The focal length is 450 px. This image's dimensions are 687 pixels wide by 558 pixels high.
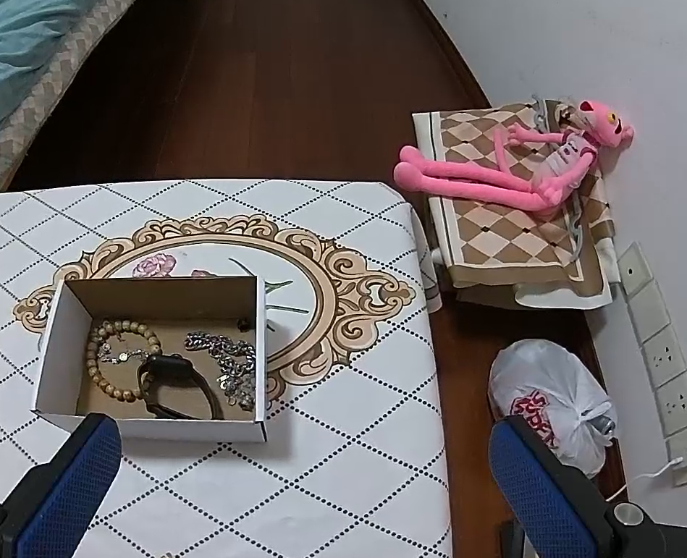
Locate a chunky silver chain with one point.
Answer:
(228,357)

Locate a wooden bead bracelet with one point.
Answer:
[105,371]

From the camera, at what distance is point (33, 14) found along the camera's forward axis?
565mm

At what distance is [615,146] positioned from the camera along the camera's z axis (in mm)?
713

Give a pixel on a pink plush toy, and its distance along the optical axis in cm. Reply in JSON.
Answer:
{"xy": [510, 193], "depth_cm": 82.8}

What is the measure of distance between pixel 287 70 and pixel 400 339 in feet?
4.28

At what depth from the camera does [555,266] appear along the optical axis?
756 mm

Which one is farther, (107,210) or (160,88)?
(160,88)

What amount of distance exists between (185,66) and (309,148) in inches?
25.40

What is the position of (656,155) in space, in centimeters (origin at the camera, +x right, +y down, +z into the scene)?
(55.6, -21.7, 62.5)

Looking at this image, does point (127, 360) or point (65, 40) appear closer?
point (127, 360)

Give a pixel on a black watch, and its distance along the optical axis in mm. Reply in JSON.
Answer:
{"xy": [181, 389], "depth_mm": 357}

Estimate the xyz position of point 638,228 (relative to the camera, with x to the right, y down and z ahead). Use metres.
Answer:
(0.551, -0.097, 0.698)

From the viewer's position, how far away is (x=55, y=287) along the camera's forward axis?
399 millimetres

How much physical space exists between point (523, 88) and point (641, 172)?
512 mm

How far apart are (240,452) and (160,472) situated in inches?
2.76

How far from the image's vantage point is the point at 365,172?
1.18 m

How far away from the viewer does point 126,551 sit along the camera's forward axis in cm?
27.6

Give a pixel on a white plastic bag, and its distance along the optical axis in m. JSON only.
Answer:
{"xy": [554, 407], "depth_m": 0.657}

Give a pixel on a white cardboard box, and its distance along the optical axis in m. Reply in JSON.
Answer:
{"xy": [54, 364], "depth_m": 0.303}

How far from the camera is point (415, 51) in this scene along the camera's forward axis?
5.243ft

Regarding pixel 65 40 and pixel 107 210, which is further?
pixel 65 40

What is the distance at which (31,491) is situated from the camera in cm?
6.6
